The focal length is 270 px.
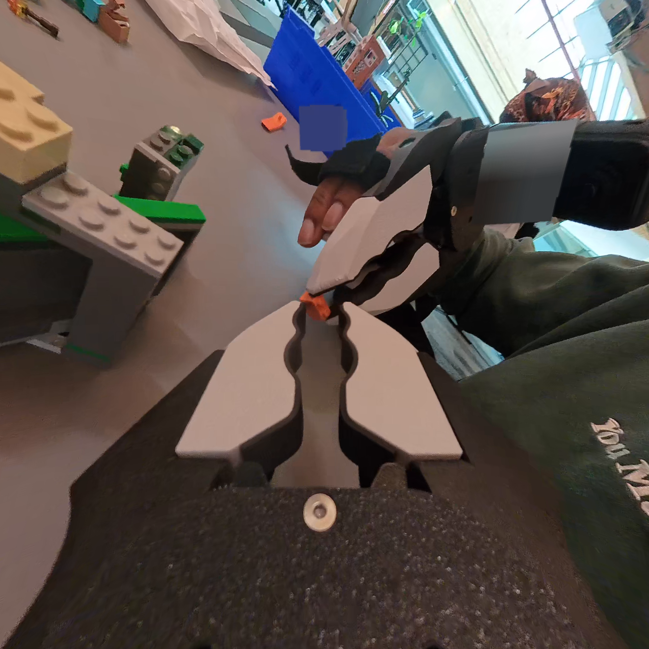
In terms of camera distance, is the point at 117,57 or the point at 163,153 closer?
the point at 163,153

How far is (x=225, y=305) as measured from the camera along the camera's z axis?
0.197m

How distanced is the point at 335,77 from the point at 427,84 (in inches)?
232.64

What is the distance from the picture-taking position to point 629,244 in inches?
155.72

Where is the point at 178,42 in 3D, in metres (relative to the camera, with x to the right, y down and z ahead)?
(-0.176, -0.340, 0.328)

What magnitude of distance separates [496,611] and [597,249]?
6115 millimetres

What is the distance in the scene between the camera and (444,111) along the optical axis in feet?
14.869

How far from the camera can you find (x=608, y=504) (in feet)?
0.593

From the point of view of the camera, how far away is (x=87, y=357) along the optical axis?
11.9 centimetres

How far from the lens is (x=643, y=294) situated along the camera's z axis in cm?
26.0

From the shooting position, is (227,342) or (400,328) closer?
(227,342)

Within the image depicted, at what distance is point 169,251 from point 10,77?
5.7 centimetres

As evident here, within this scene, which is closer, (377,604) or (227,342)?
(377,604)

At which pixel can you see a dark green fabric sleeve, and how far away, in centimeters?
(561, 351), 27.1 centimeters

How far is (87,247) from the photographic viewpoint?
7.4 centimetres

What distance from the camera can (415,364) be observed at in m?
0.089

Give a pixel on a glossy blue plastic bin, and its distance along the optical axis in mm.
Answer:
(309, 80), 463 mm

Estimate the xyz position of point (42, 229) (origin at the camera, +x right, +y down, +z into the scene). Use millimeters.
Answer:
(-73, -25, 70)

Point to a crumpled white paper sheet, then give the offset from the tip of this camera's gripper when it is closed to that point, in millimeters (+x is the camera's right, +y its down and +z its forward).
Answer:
(217, 31), offset (-131, -352, 193)
